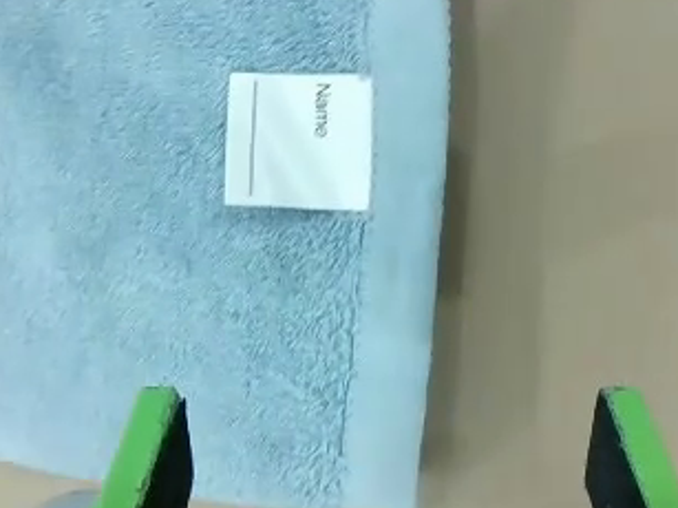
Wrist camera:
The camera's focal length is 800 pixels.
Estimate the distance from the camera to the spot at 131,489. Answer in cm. 11.3
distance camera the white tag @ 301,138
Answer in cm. 18.6
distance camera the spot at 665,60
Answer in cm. 16.8
